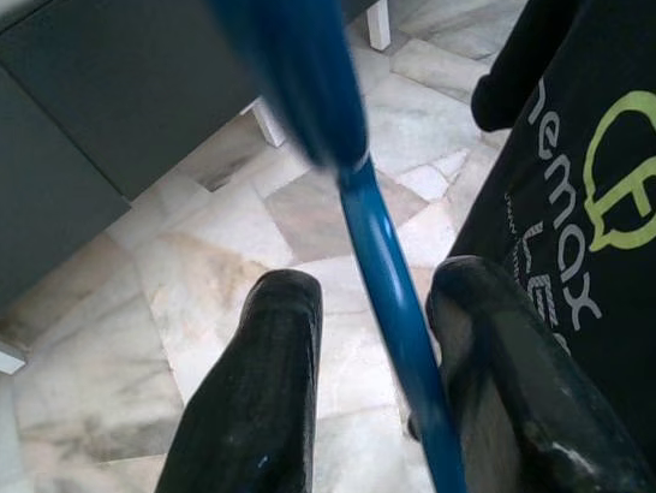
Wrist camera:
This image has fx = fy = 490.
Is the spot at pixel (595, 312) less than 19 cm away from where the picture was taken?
no
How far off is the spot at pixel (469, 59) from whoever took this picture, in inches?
47 in
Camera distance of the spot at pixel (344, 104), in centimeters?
9 cm
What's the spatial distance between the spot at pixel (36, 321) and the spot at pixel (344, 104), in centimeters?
115 cm
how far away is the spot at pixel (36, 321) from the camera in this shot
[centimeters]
105 cm
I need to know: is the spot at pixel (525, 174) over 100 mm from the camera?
yes
